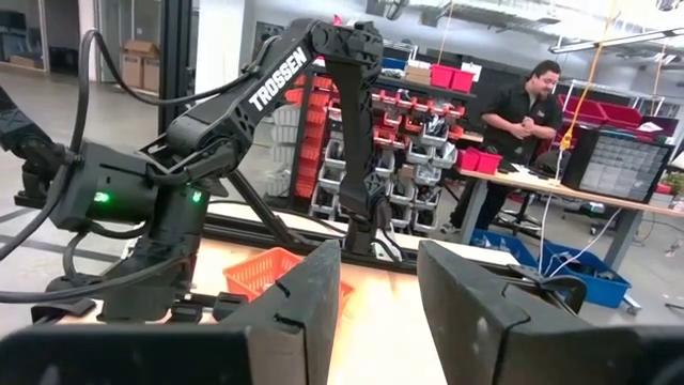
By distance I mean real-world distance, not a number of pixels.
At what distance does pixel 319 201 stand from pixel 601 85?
433.6 centimetres

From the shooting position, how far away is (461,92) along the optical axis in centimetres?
206.2

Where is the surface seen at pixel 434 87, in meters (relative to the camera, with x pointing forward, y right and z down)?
(2.056, 0.538, -0.642)

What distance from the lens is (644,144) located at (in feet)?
6.757

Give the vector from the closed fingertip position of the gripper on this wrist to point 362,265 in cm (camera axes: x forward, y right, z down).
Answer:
(54.2, 2.5, 11.4)

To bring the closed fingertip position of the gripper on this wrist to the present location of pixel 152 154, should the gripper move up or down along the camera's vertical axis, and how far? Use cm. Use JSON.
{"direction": "up", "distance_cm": 5.8}

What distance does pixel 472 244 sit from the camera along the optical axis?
2.671m

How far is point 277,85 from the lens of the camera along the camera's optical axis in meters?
0.388

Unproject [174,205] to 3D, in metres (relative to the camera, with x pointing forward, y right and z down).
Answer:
(0.328, -0.161, 0.010)

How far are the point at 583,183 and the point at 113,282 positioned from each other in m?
2.549

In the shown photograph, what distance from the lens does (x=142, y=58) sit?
4.995 meters

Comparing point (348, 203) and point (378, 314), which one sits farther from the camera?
point (348, 203)

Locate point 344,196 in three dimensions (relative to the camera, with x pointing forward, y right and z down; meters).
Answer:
(0.617, 0.001, 0.002)

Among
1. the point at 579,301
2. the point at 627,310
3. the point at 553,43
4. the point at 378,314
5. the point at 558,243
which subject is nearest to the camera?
the point at 378,314

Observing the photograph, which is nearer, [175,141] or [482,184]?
[175,141]

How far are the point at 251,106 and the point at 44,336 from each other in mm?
357

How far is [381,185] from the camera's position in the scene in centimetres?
61.4

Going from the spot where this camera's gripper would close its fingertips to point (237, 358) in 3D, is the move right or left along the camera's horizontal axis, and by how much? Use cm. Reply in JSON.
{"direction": "left", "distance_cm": 2.2}

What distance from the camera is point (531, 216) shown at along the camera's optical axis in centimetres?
354.5

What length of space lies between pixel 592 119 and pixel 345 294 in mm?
4235

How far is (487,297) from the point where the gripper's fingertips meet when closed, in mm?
45

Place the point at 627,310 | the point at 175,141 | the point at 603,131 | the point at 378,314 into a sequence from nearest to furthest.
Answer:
the point at 175,141 < the point at 378,314 < the point at 603,131 < the point at 627,310

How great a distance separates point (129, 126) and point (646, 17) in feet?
19.759

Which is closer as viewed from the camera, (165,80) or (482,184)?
(165,80)

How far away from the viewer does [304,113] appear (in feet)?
8.176

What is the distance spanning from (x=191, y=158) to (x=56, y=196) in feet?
0.353

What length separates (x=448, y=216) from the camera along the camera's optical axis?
3.250 m
